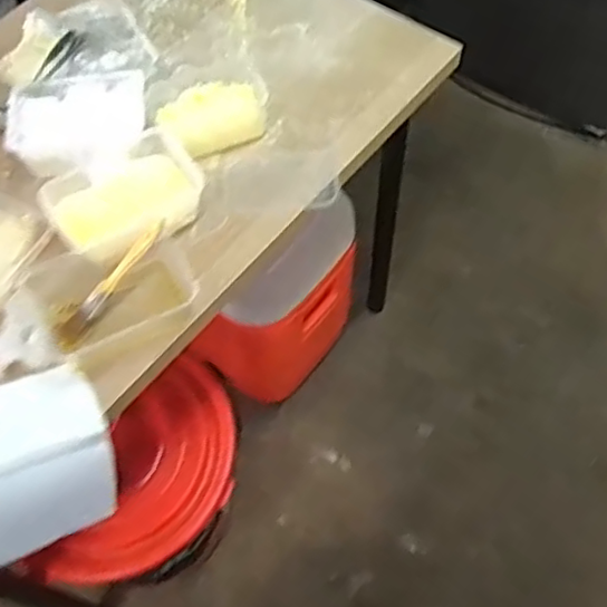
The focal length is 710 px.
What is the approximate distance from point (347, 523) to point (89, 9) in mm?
1087

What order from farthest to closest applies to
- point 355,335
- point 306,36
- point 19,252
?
point 355,335 → point 306,36 → point 19,252

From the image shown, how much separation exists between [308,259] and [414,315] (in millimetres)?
532

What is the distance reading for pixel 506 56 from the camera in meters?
2.047

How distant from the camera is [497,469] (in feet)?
5.048

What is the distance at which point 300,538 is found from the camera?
1.465m

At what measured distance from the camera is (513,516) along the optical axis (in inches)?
58.89

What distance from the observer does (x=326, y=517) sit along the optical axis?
4.872 feet

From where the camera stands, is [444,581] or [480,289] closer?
[444,581]

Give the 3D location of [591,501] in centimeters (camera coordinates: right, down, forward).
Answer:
(60.7, 41.7, 148.6)

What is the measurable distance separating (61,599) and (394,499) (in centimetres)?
68.7

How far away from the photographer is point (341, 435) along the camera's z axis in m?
1.548

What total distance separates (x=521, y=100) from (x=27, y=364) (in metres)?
1.750

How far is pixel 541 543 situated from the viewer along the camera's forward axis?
1.461 meters

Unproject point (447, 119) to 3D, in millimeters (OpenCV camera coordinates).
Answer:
(408, -518, 2001)

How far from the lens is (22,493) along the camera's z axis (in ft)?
2.392

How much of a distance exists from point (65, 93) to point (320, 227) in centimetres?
45.1

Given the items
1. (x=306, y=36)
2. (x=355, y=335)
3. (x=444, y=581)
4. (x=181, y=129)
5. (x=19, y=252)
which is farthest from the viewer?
(x=355, y=335)

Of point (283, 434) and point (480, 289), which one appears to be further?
point (480, 289)

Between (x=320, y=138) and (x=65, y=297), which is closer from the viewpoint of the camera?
(x=65, y=297)

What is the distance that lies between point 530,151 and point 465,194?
249mm

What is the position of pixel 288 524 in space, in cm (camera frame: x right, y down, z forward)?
(-3.1, 46.0, 146.7)

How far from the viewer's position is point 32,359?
2.576 feet
